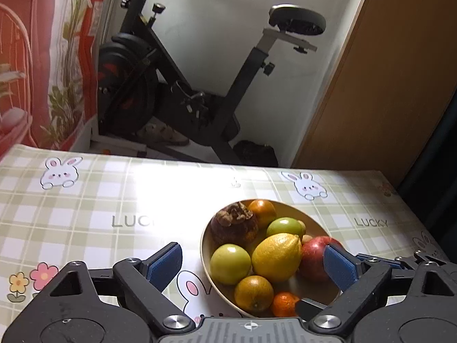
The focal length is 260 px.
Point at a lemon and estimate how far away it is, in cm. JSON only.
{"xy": [276, 258], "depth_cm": 27.7}
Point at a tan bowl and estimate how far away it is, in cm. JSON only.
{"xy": [322, 292], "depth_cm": 30.7}
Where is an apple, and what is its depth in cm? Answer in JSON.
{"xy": [311, 267], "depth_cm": 29.3}
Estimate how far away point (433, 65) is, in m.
0.46
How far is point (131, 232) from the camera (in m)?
0.31
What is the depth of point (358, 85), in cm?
54.5
